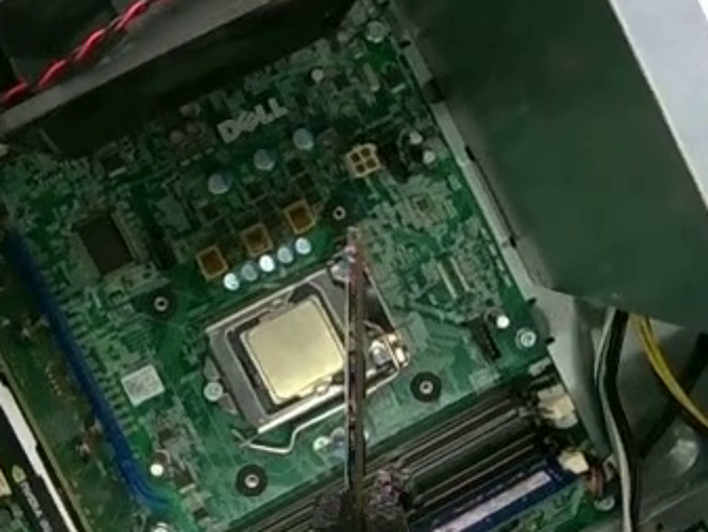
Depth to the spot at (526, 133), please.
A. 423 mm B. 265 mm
B.
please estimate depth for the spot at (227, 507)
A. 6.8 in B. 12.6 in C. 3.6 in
B.
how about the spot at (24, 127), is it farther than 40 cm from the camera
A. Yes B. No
B.
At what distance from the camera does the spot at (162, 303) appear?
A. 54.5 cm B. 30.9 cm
B.
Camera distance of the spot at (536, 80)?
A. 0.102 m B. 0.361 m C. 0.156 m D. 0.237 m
D.
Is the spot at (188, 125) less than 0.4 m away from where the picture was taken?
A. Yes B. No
A.
